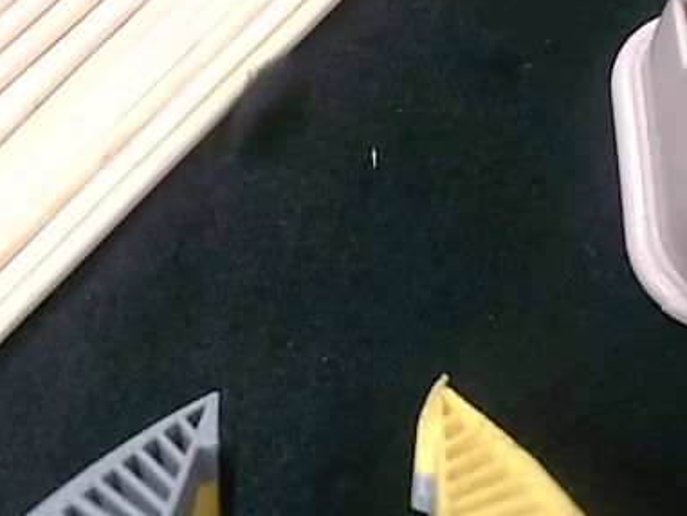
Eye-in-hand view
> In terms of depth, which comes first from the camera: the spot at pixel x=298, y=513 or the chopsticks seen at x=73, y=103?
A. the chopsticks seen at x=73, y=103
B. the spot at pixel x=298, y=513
B
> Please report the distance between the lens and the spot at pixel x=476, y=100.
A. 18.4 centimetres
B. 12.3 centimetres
A
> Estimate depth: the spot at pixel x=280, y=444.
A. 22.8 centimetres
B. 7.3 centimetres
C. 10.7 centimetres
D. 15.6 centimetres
D
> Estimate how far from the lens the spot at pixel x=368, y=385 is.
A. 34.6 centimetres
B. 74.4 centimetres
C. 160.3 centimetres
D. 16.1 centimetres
D
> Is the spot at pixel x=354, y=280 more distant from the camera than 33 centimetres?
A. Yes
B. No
B
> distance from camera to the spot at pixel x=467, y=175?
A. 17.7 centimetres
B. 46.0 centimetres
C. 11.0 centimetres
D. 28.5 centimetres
A
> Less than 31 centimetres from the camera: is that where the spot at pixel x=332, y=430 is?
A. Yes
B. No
A
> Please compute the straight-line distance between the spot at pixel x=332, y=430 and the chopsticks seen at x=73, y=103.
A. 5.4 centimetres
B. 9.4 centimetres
B
